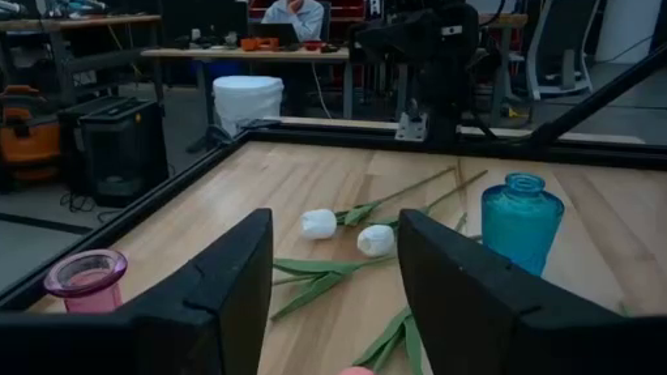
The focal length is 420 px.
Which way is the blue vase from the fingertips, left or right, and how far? Right 19cm.
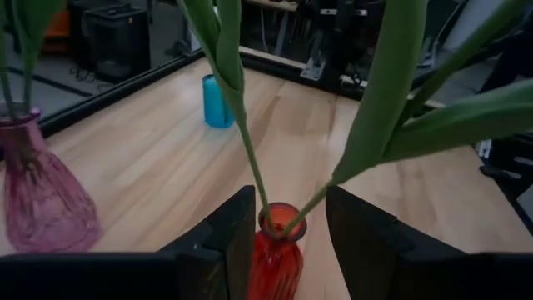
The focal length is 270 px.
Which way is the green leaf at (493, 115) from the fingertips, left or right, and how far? Right 6cm.
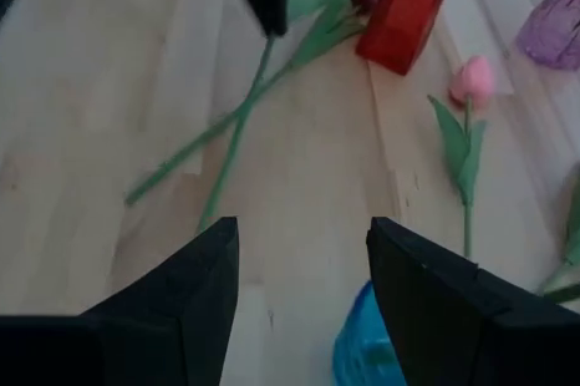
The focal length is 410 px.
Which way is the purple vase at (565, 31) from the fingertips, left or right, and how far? Right 26cm.
